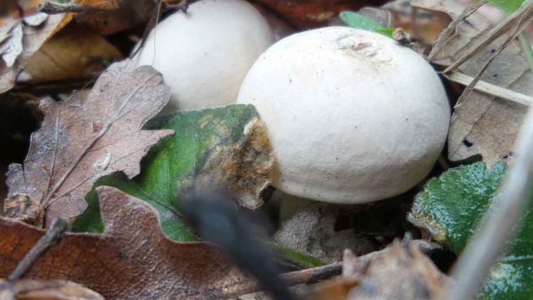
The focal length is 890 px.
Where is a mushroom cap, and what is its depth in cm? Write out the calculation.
Pixel: (348, 114)
Edge pixels: (246, 77), (442, 148)
Size in the image = √((442 − 246)² + (148 − 77)²) = 208 px
Real size ≈ 4.1 cm
Depth = focal length × real size / size in the image = 890 × 4.1 / 208 = 17.5 cm
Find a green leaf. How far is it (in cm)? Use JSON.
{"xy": [524, 254], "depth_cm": 16.5}
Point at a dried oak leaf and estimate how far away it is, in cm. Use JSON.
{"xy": [97, 262], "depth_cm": 16.0}
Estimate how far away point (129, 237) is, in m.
0.16
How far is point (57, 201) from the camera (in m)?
0.18
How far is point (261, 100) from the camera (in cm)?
17.9
